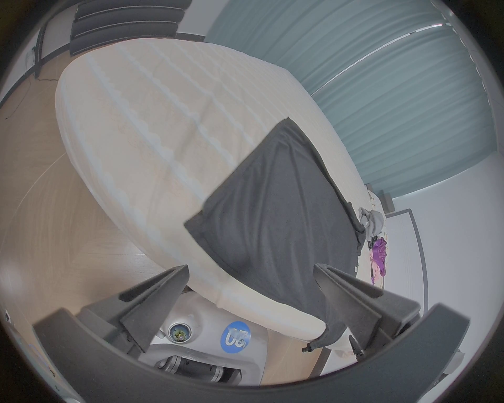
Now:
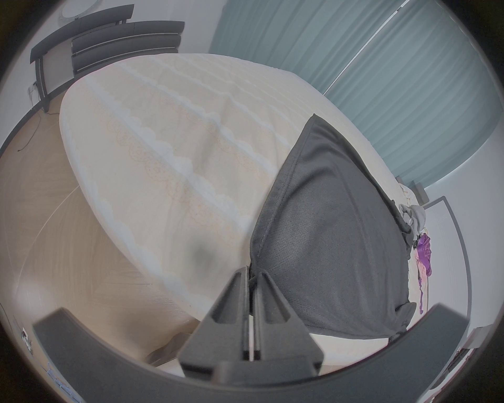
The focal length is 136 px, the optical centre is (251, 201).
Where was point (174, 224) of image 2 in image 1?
[158, 193]
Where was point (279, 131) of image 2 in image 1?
[247, 131]
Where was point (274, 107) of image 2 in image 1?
[250, 108]
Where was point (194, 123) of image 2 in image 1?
[178, 120]
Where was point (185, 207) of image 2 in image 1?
[166, 183]
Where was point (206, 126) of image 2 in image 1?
[188, 123]
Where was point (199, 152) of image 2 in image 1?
[180, 145]
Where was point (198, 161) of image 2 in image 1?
[178, 151]
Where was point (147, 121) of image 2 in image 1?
[143, 115]
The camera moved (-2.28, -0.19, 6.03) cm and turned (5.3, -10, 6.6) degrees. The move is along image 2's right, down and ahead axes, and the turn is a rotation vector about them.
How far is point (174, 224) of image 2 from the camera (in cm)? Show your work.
Same point in image 1: (158, 193)
Lens distortion: too large to triangulate
Estimated depth: about 9.5 cm
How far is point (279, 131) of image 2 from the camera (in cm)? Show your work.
Same point in image 1: (247, 131)
Lens distortion: too large to triangulate
Estimated depth: about 21.0 cm
